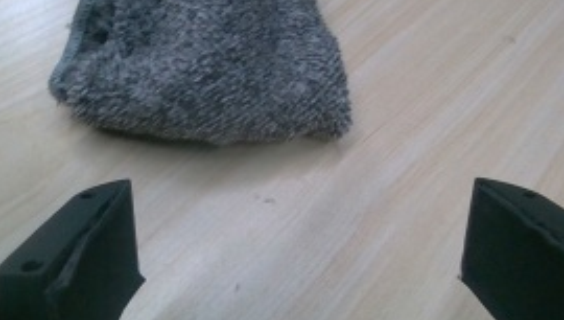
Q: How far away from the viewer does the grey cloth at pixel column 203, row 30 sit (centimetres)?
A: 13.7 cm.
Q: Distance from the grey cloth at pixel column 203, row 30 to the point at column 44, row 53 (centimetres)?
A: 8.2 cm.
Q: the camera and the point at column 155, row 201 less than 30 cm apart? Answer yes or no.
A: Yes.
